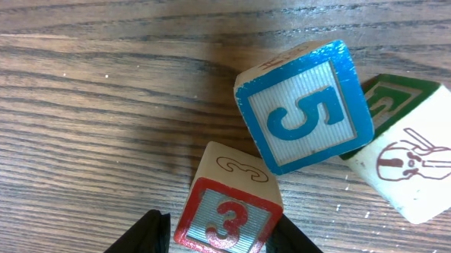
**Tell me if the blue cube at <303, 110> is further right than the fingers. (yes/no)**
yes

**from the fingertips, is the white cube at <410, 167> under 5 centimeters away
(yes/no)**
no

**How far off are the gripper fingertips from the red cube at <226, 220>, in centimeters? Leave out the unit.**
1.6

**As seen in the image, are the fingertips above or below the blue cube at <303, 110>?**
below

